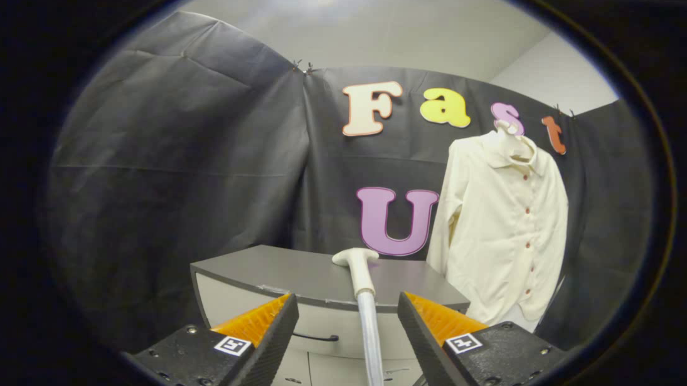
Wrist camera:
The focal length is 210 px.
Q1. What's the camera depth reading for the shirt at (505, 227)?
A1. 354 mm.

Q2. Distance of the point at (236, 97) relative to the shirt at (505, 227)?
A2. 866 mm.

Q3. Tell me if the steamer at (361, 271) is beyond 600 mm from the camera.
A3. No.

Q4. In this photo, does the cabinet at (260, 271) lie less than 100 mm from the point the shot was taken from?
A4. No.

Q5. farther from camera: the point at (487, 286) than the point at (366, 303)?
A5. Yes.

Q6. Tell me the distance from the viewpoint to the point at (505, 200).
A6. 370 mm.

